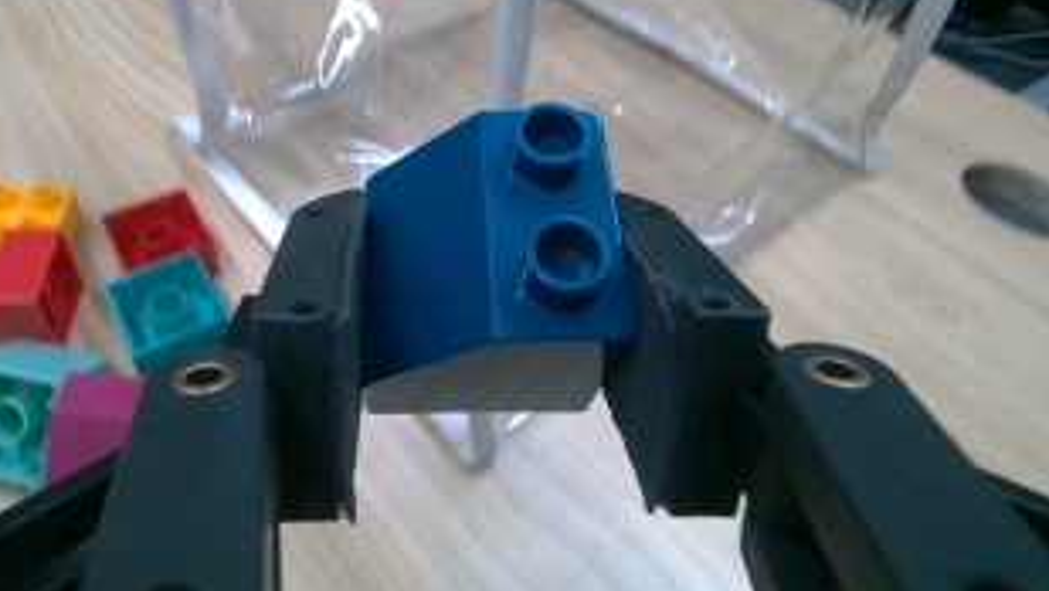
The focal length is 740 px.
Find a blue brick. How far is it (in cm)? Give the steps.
Position in the image: (171, 307)
Endpoints: (119, 330), (217, 291)
Size in the image = √((217 - 119)² + (330 - 291)²) = 105 px
Real size ≈ 3.2 cm
Distance = focal length · real size / size in the image = 740 · 3.2 / 105 = 22.6 cm
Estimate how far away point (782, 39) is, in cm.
41.2
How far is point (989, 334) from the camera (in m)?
0.276
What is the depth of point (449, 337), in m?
0.080
